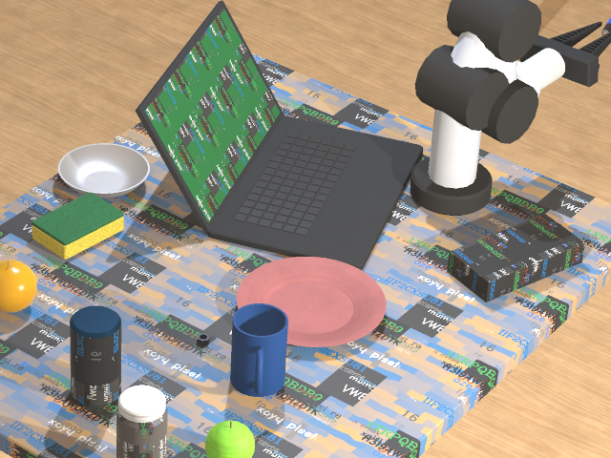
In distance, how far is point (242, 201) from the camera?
3023mm

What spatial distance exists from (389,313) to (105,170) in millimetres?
533

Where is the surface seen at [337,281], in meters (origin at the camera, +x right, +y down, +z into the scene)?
(0.045, 0.075, 2.878)

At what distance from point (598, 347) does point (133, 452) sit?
168.3 centimetres

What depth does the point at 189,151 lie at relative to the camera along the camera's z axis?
2960 millimetres

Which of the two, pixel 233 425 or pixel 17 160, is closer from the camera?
pixel 233 425

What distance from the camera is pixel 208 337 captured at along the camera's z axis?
9.042 ft

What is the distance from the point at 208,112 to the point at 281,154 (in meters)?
0.159

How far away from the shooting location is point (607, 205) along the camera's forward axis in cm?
308.9

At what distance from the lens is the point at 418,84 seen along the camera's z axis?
2980mm

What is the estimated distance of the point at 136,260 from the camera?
9.541 ft

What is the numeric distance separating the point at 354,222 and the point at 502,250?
23.0cm

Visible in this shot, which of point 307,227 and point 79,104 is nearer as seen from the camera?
point 307,227

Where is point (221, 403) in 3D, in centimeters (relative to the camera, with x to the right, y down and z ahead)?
(-11.1, 22.9, 265.7)

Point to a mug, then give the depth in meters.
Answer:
(259, 349), 2.613 meters

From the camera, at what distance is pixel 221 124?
10.023 ft

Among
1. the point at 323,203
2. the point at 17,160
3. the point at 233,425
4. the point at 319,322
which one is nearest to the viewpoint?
the point at 233,425

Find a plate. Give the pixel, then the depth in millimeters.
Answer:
[317, 299], 2848 millimeters

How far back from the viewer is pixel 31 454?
2.560m
